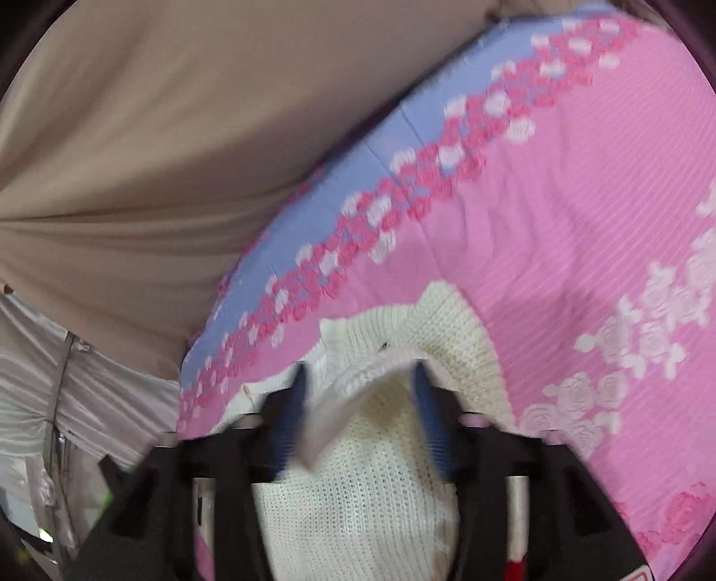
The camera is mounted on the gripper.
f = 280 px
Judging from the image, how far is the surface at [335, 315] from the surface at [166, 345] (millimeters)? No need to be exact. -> 749
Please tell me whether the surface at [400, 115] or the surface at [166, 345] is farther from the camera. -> surface at [166, 345]
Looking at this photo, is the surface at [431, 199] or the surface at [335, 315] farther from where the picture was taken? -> surface at [335, 315]
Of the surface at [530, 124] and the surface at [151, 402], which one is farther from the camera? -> surface at [151, 402]
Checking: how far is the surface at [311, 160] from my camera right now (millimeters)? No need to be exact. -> 471
